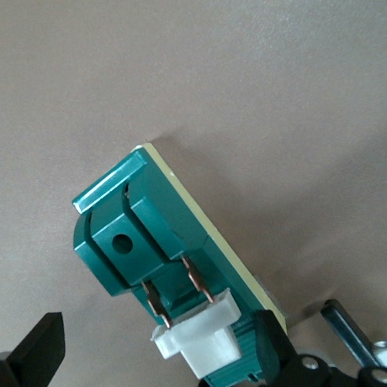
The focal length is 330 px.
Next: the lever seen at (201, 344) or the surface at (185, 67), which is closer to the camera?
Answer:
The lever seen at (201, 344).
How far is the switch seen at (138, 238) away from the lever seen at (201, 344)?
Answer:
About 5.2 cm.
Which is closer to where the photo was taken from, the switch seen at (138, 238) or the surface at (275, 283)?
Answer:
The switch seen at (138, 238).
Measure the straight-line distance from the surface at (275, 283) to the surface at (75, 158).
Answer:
About 12.7 cm.
